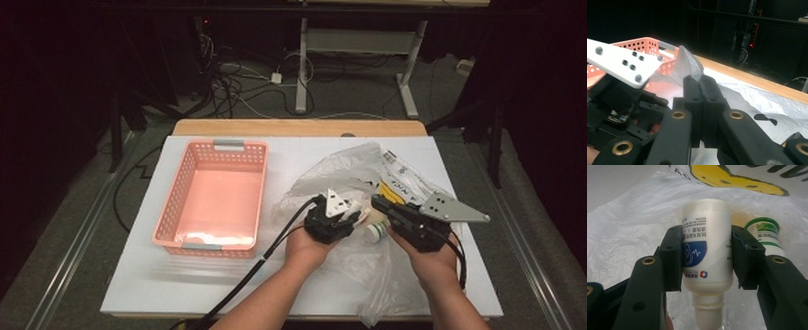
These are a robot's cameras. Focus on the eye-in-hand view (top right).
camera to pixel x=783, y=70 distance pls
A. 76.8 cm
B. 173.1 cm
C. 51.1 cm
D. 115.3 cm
B
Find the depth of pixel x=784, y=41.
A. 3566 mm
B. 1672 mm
B
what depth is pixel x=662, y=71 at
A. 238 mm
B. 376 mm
B
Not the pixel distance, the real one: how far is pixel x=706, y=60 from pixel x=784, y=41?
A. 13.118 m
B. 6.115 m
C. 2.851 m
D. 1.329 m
D
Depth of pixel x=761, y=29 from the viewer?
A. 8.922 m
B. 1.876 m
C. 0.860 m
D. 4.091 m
B
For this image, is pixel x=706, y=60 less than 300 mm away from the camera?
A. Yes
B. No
B
